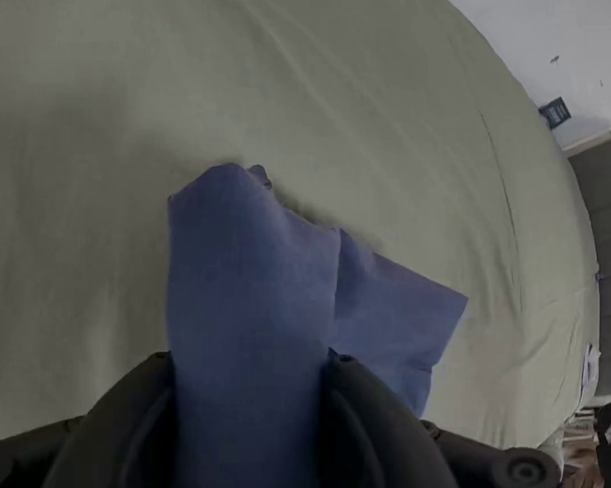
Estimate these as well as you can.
<question>What is the depth value of the spot at (505, 75)? Report lengths in centimetres. Leave out the unit.</question>
<answer>78.1</answer>
<question>Is the spot at (148, 242) or the spot at (324, 154) the nearer one?</question>
<answer>spot at (148, 242)</answer>
<question>Estimate depth: the spot at (521, 95). Report lengths in centimetres. Leave out the unit.</question>
<answer>85.1</answer>
<question>At what distance from the camera does the spot at (18, 136) appear? Report lengths in centimetres. Leave out the unit.</question>
<answer>11.1</answer>
<question>Are the camera and the spot at (346, 35) separated by more than 70 cm?</question>
<answer>no</answer>
